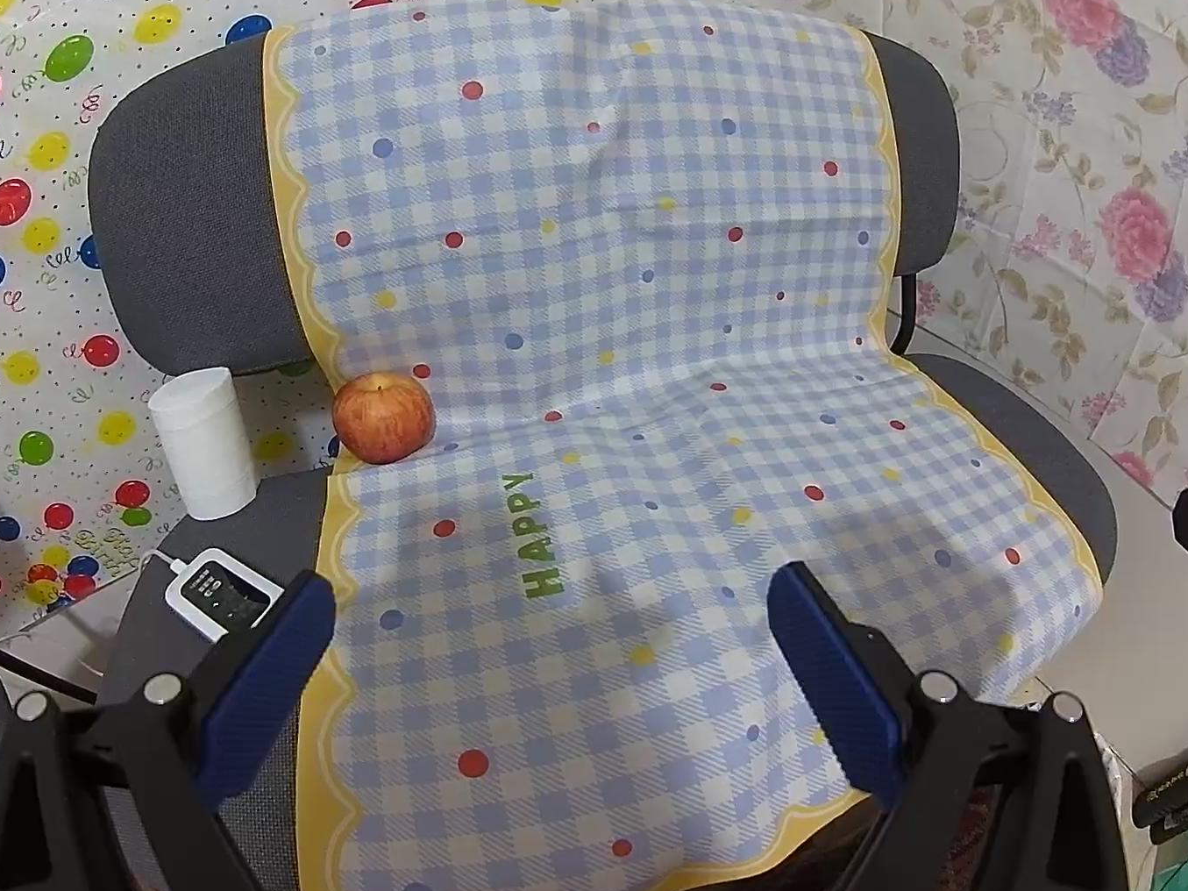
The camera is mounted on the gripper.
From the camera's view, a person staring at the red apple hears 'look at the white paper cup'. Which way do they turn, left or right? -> left
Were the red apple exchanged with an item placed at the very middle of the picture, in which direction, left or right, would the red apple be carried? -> right
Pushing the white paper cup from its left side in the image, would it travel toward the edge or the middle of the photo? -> the middle
